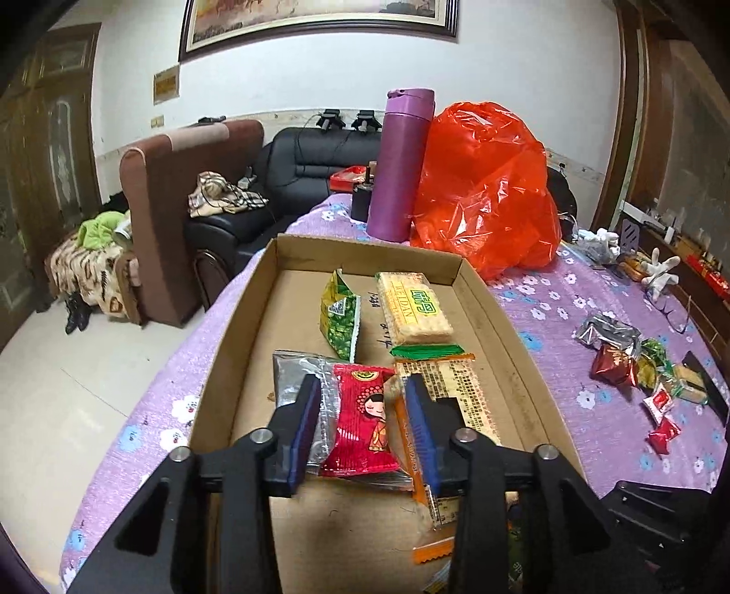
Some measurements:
The spot at [263, 392] sits 17.1 centimeters from the camera.
Seen from the camera, the spot at [278, 224] lies at a depth of 130.8 centimeters.
The camera depth at the spot at [218, 235] is 104.2 centimeters.
Of the two, the spot at [223, 381] and the spot at [296, 303], the one nearest the camera is the spot at [223, 381].
